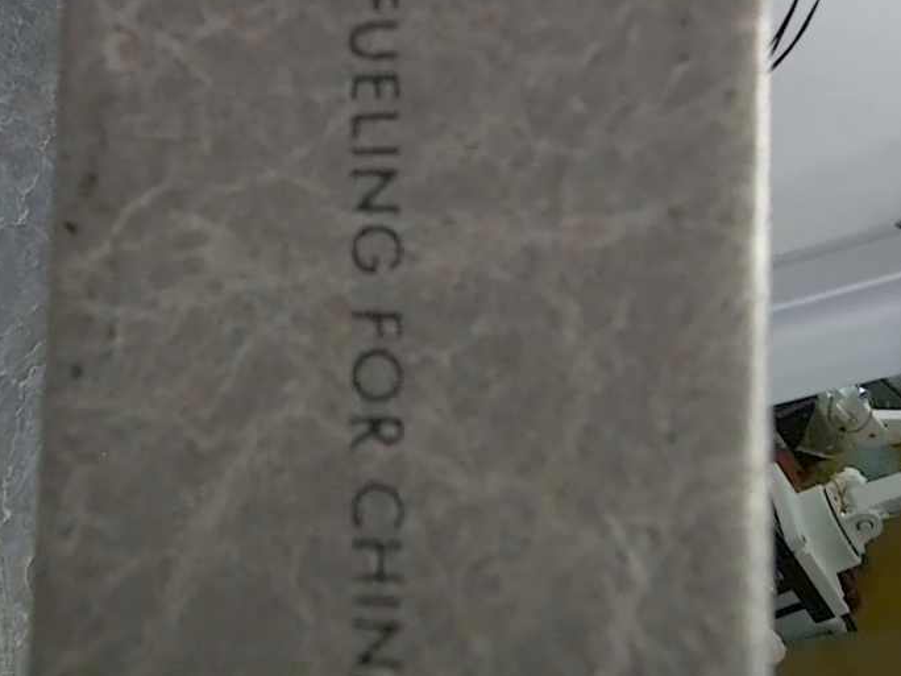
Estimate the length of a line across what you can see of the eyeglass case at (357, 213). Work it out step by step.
Physical span ≈ 6.2 cm
Edge pixels: (53, 218), (764, 207)
Apparent span = sqrt((764 - 53)^2 + (218 - 207)^2) = 711 px
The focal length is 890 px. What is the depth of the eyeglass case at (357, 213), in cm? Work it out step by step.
Distance from the camera = focal length * physical span / apparent span = 890 * 6.2 / 711 = 7.8 cm
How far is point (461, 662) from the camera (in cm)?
7.3
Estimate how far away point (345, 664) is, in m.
0.074
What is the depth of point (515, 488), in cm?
7.4
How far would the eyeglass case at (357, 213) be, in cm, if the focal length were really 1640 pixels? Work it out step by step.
Distance from the camera = focal length * physical span / apparent span = 1640 * 6.2 / 711 = 14.3 cm
